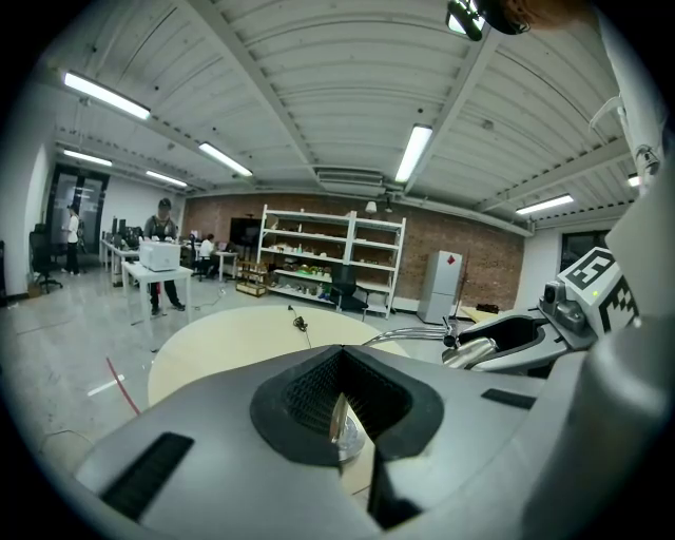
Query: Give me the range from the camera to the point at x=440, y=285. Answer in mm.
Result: 2828 mm
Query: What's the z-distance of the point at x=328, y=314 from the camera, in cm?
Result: 100 cm
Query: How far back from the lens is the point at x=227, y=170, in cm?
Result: 301 cm
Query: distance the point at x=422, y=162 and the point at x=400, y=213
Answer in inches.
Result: 58 in
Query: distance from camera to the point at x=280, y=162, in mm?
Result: 2830 mm
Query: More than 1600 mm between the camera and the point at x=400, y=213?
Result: yep
